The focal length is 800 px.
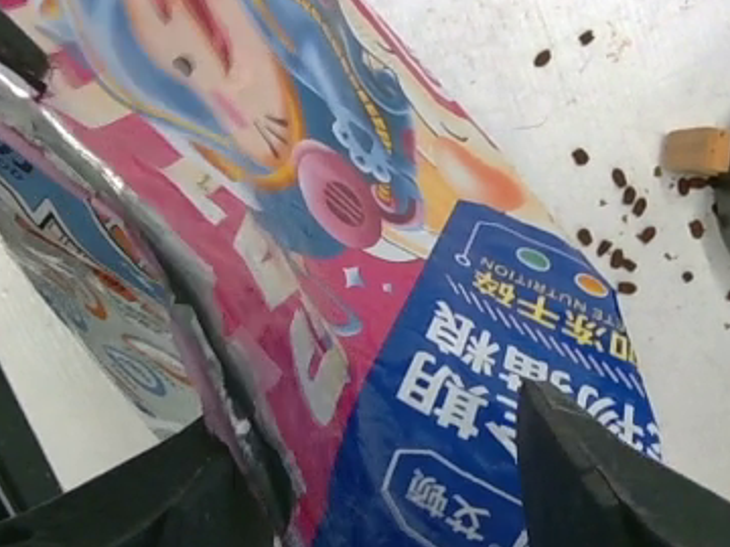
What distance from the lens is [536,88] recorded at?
1.342 ft

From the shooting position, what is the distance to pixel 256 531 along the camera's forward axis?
0.389 feet

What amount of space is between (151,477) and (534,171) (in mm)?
347

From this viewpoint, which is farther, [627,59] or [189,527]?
[627,59]

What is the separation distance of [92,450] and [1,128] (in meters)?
0.325

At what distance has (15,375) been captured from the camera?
0.400m

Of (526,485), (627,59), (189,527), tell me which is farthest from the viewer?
(627,59)

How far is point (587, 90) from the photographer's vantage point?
0.412m

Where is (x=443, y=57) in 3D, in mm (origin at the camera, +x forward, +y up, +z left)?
(403, 109, -40)

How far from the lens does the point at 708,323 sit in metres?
0.430

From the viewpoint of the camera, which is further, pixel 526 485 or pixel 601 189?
pixel 601 189

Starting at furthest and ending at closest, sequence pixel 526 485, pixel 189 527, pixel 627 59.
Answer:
pixel 627 59, pixel 526 485, pixel 189 527

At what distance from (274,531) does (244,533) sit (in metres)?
0.012

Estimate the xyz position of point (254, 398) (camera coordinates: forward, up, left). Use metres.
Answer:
(0.123, -0.019, 0.017)

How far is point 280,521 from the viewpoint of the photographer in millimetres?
120

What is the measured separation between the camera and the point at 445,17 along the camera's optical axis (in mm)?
401

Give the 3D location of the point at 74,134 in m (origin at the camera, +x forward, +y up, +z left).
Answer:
(0.120, 0.020, 0.042)

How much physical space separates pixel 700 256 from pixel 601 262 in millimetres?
58

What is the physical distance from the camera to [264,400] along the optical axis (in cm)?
12.6

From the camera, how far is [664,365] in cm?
43.0

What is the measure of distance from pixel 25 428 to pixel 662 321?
33.6cm

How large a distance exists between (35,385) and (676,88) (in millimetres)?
362

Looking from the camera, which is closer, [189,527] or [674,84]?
[189,527]
